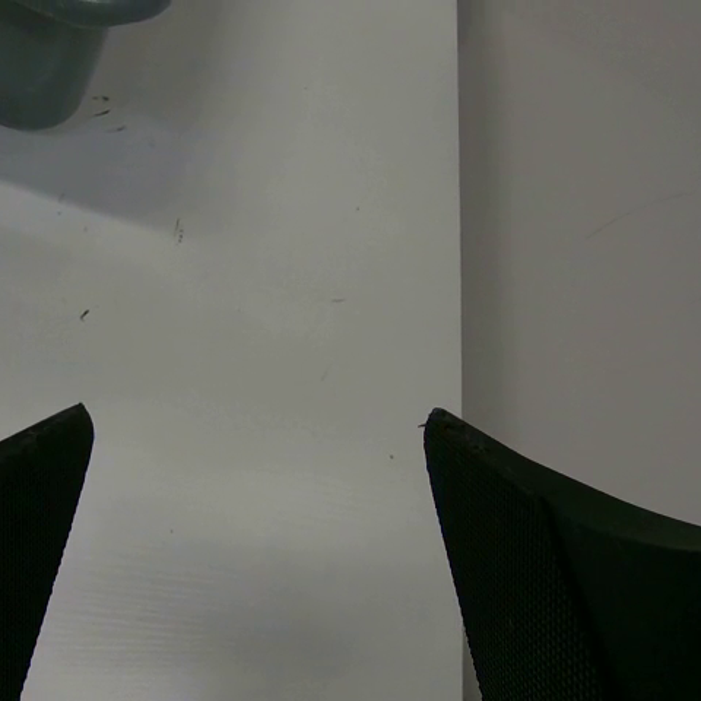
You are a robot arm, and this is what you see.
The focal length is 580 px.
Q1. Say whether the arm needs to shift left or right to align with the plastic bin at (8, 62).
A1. left

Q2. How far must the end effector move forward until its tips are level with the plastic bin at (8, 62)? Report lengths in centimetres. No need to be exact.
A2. 19

